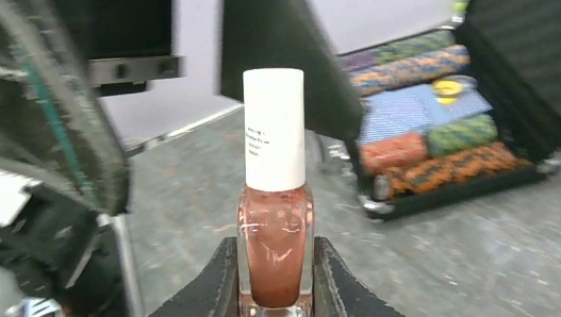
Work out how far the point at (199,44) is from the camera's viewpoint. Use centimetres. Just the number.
71.0
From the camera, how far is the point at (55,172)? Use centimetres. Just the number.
10.5
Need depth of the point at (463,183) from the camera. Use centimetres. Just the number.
47.0
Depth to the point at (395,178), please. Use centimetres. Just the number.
48.3
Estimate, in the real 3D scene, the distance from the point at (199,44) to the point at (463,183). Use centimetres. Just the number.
43.9
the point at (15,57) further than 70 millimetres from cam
Yes
